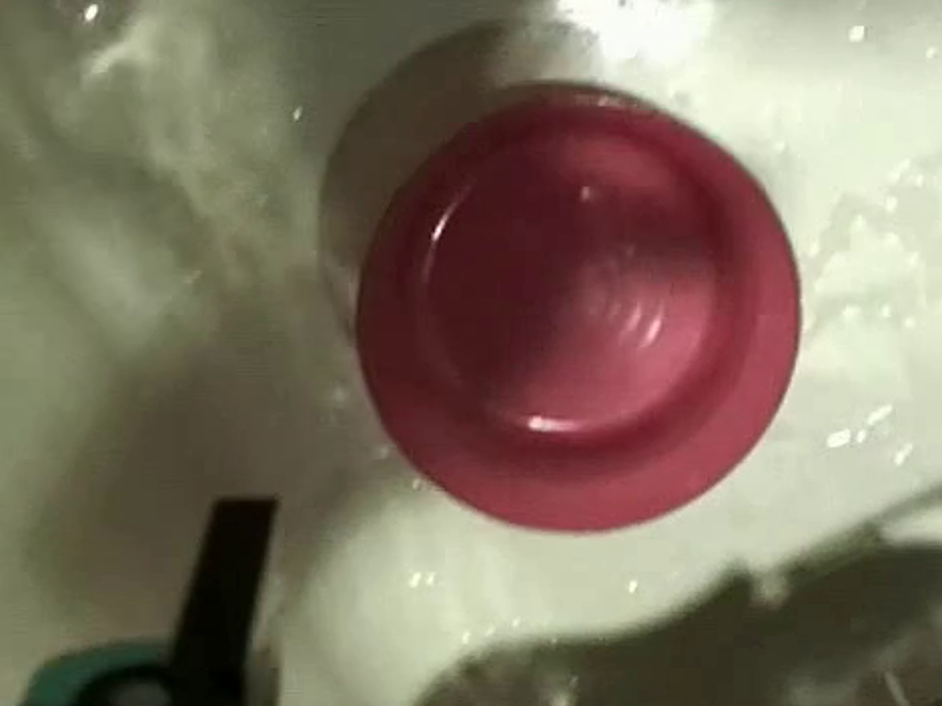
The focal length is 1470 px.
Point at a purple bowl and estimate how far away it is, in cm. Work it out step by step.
Position in the image: (578, 303)
Endpoints: (390, 203), (766, 429)
Apparent size = √((766 − 390)² + (429 − 203)²) = 439 px
Real size ≈ 12.3 cm
Depth = focal length × real size / apparent size = 1470 × 12.3 / 439 = 41.2 cm
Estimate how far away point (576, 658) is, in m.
0.478
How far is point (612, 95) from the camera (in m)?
0.421
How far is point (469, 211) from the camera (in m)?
0.417
